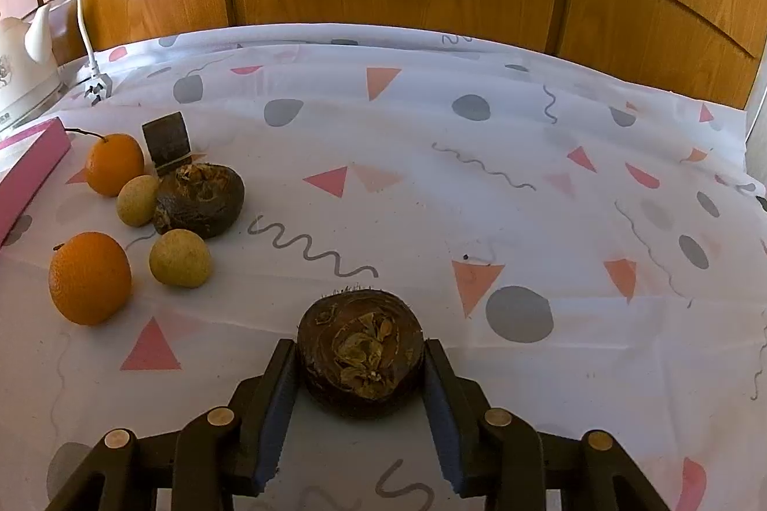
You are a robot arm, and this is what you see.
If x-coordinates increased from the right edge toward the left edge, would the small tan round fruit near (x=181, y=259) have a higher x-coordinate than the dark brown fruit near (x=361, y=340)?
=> Yes.
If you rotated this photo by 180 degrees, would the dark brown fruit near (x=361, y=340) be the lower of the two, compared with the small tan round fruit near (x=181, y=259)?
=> No.
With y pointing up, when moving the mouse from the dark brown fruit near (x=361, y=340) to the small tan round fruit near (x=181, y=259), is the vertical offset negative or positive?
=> Positive.
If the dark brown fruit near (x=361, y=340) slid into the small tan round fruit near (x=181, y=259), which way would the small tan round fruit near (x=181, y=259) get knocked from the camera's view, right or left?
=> Left.
